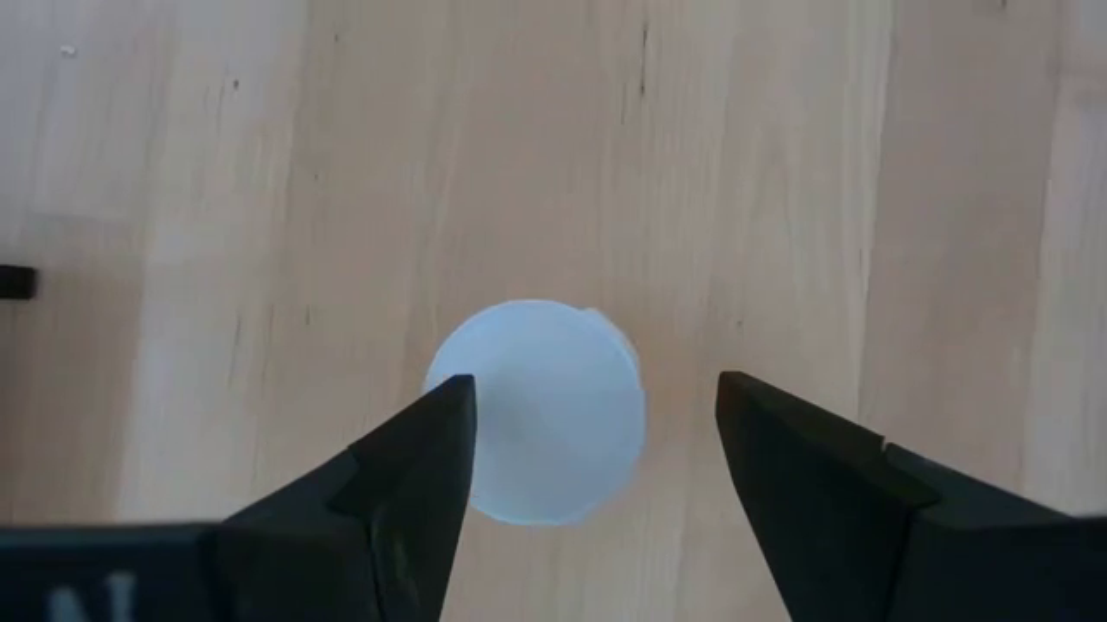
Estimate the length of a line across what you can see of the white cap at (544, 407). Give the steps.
True size ~ 4.3 cm
Edge pixels: (503, 304), (587, 512)
Apparent size = sqrt((587 - 503)**2 + (512 - 304)**2) = 224 px
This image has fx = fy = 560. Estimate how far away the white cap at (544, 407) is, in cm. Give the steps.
Depth = focal length * true size / apparent size = 560 * 4.3 / 224 = 10.8 cm
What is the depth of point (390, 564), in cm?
6.2
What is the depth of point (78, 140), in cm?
19.6
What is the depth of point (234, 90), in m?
0.19
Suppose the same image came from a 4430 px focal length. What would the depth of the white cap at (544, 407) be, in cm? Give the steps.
Depth = focal length * true size / apparent size = 4430 * 4.3 / 224 = 85.0 cm
